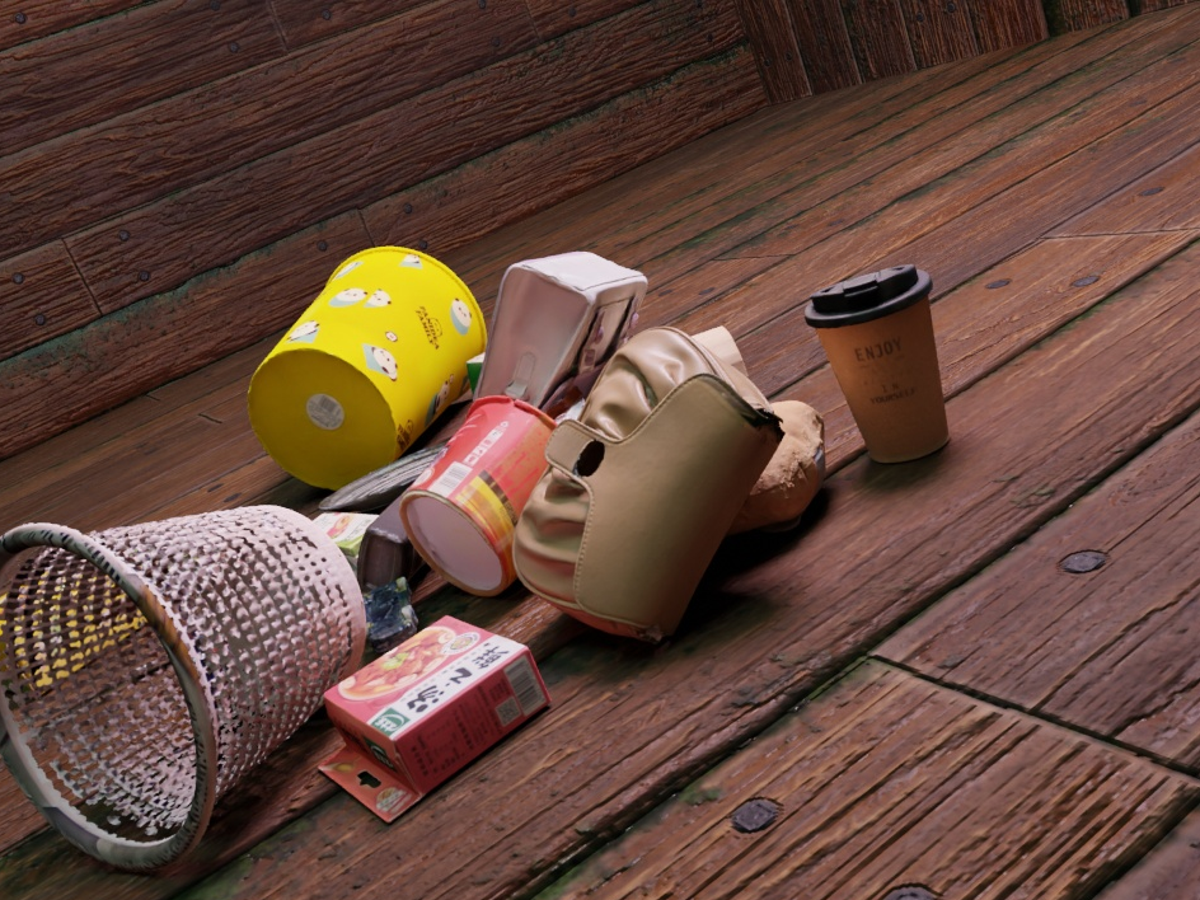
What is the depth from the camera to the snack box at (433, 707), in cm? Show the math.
Edge pixels: (329, 778), (514, 641)
Physical span across the line of sight ≈ 14.6 cm
Span in the image = sqrt((514 - 329)^2 + (778 - 641)^2) = 230 px
Focal length ≈ 1170 px
Distance = focal length * physical span / span in the image = 1170 * 14.6 / 230 = 74.3 cm
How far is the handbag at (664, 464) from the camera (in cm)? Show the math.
Edge pixels: (714, 350), (566, 614)
Physical span across the line of sight ≈ 20.1 cm
Span in the image = sqrt((714 - 566)^2 + (614 - 350)^2) = 303 px
Distance = focal length * physical span / span in the image = 1170 * 20.1 / 303 = 77.6 cm
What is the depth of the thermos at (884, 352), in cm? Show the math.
Edge pixels: (860, 275), (912, 459)
Physical span across the line of sight ≈ 14.2 cm
Span in the image = sqrt((912 - 860)^2 + (459 - 275)^2) = 191 px
Distance = focal length * physical span / span in the image = 1170 * 14.2 / 191 = 87.0 cm
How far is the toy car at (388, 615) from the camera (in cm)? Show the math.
Edge pixels: (392, 580), (392, 649)
Physical span across the line of sight ≈ 5.3 cm
Span in the image = 649 - 580 = 69 px
Distance = focal length * physical span / span in the image = 1170 * 5.3 / 69 = 89.9 cm
